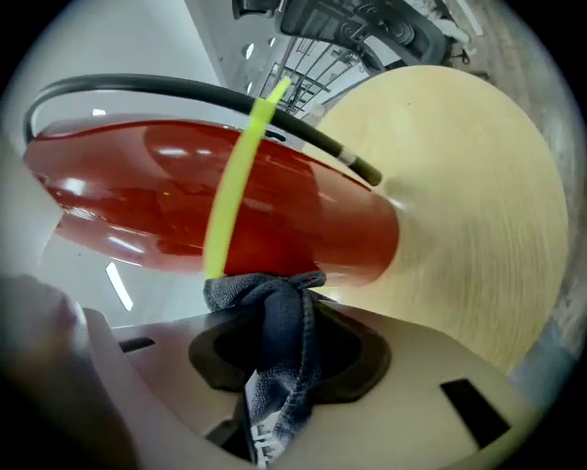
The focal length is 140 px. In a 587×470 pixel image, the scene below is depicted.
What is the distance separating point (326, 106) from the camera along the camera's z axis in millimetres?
1889

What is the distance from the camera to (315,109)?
193.0 centimetres

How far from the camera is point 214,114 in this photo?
3.424 metres

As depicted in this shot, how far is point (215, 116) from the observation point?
3477 millimetres

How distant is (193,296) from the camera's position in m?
3.735

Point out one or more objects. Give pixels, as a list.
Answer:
- cloth (275, 321)
